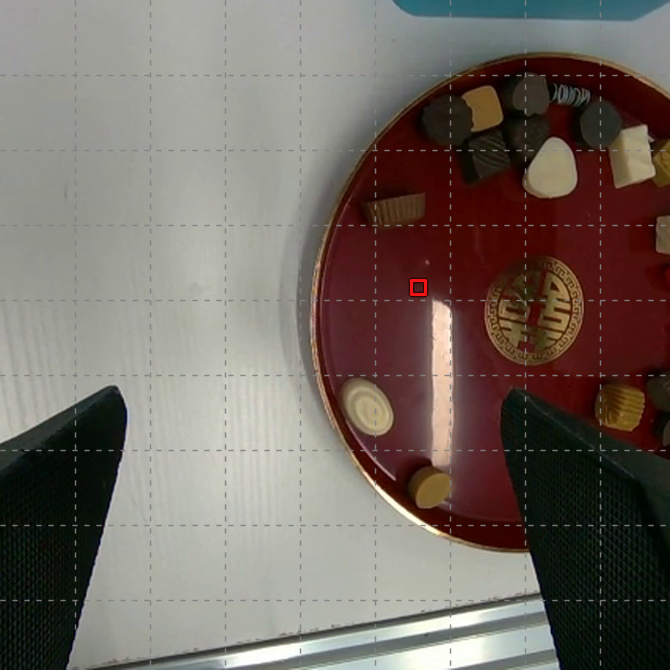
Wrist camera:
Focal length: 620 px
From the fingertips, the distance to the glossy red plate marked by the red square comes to 0.232 metres.
